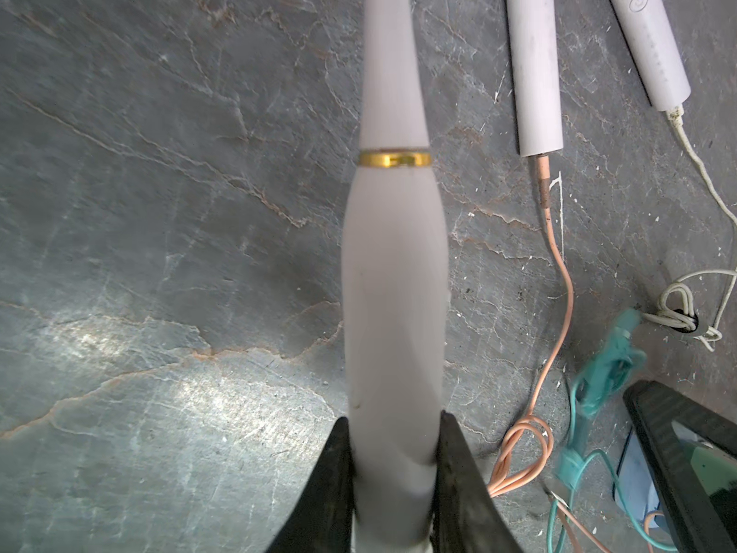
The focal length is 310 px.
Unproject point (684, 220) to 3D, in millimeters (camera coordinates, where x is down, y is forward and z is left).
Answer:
(-55, 292, -331)

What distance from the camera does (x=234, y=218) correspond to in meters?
0.135

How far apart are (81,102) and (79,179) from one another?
2.4 centimetres

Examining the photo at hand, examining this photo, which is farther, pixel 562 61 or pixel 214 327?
pixel 562 61

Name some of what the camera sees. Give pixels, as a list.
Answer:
- gold-ring toothbrush [394,267]

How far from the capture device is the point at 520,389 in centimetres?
22.5

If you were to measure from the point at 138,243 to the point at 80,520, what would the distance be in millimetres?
101

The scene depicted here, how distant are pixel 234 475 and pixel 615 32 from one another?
0.362 metres

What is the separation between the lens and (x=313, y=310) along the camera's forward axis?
0.154m

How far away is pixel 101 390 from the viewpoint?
0.416ft

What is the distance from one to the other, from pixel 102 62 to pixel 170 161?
0.111 ft

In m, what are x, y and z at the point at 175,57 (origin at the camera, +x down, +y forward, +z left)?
(-0.076, 0.119, 0.071)

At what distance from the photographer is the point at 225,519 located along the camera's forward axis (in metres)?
0.153

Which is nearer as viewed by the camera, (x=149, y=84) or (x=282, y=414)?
(x=149, y=84)

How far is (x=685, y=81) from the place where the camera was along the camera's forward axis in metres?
0.217

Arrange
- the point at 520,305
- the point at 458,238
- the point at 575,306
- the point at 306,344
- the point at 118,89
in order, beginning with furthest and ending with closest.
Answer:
the point at 575,306 → the point at 520,305 → the point at 458,238 → the point at 306,344 → the point at 118,89

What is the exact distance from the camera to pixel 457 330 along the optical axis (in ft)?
0.630

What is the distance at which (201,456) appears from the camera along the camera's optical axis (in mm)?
145
